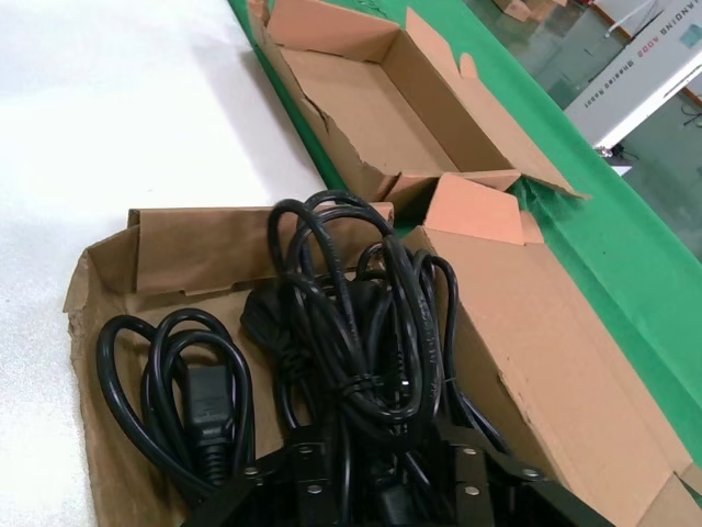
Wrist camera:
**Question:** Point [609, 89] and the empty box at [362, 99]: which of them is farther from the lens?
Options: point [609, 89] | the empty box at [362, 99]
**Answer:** point [609, 89]

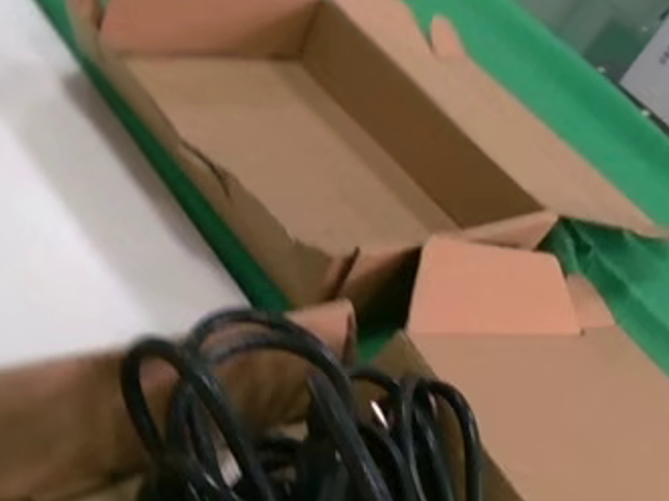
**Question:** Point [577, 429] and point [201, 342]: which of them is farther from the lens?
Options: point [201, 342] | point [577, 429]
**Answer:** point [577, 429]

